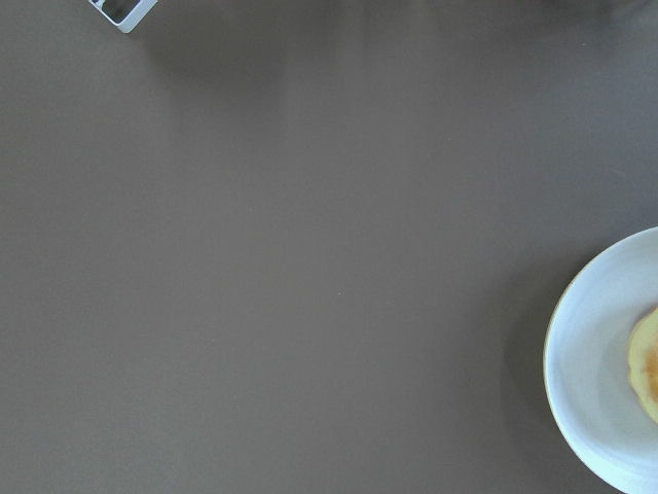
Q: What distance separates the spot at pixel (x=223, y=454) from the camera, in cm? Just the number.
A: 36.9
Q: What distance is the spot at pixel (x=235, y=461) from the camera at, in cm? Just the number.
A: 36.9
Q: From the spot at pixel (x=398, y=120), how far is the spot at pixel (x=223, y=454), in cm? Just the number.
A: 28.9
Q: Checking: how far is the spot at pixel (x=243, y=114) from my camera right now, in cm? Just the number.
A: 36.8
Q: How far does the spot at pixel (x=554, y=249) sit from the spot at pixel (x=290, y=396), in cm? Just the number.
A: 22.8
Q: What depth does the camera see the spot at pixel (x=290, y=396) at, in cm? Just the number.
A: 36.7
